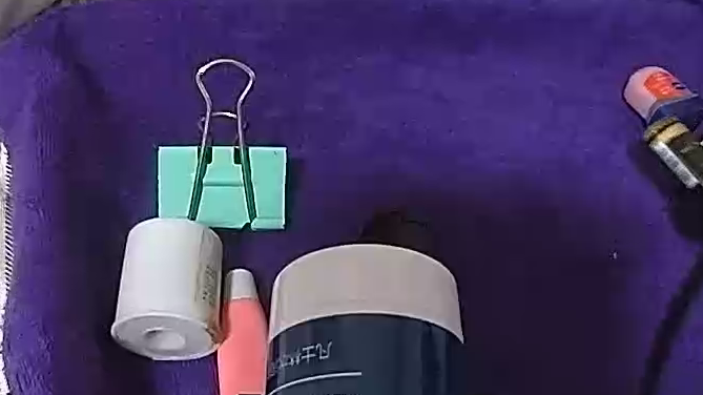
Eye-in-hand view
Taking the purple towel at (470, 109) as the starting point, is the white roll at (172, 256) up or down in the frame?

down

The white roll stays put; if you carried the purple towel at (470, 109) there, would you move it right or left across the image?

left

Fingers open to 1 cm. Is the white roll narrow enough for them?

No.

